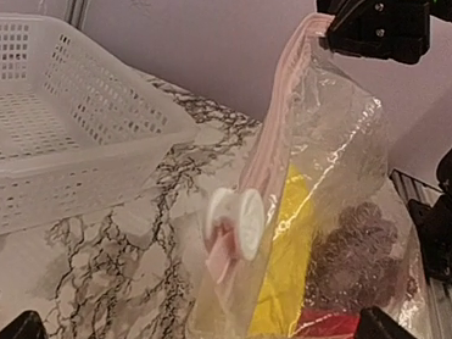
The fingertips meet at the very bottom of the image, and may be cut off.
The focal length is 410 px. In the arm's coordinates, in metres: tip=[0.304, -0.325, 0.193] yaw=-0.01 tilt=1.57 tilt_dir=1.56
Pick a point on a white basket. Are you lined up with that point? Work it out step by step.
White basket: pixel (33, 128)
Spot straight below the gripper: below the image
Offset right in the image ~ -0.158 m
Offset up in the image ~ 0.373 m
Image right, in the arm's axes = (cos(yaw), sin(yaw)) = (cos(-0.01), sin(-0.01)) = (1.000, -0.010)
Image up, in the arm's axes = (-sin(yaw), cos(yaw)) = (0.010, 1.000)
Move = offset right * image right + offset up * image up = -0.158 * (1.000, -0.010) + 0.373 * (0.010, 1.000) = (-0.154, 0.375) m
New position = tip + move = (0.304, -0.325) + (-0.154, 0.375) = (0.150, 0.050) m
Length of the move = sqrt((-0.154)**2 + 0.375**2) = 0.405 m
Lined up (within 0.02 m)? 0.405 >= 0.02, so no
